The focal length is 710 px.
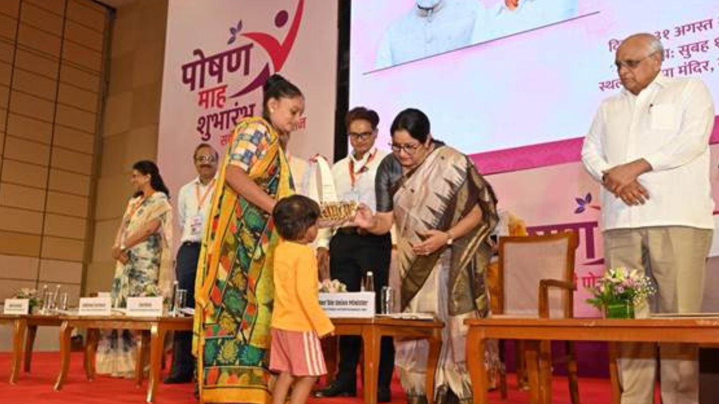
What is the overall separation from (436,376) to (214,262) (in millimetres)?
910

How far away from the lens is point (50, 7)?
26.7ft

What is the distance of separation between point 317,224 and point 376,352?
48 cm

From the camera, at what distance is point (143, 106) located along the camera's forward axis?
805 cm

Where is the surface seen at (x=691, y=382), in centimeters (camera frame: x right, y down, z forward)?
(103, 56, 220)

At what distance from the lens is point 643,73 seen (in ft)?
7.93

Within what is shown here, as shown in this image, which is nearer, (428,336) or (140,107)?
(428,336)

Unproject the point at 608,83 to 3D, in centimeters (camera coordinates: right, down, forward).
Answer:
(134, -64, 383)

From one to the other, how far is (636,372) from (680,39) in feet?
6.74

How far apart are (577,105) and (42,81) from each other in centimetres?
632

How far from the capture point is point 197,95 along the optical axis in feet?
22.1

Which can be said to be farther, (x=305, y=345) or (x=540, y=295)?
(x=540, y=295)

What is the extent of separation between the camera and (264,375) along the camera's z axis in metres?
2.42

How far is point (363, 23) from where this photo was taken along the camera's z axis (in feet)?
17.1

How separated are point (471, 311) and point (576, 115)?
181 cm

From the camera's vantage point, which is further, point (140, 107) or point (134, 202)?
point (140, 107)

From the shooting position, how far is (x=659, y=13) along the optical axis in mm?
3715

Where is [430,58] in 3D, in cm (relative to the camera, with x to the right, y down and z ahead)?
(46, -94, 466)

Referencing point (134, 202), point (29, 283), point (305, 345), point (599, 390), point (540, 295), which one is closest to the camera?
point (305, 345)

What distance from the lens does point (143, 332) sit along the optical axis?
3678 mm

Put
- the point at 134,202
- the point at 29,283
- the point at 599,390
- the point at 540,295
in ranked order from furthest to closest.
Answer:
1. the point at 29,283
2. the point at 134,202
3. the point at 599,390
4. the point at 540,295

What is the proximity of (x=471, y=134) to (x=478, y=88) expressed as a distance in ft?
0.94

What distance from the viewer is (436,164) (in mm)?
2691
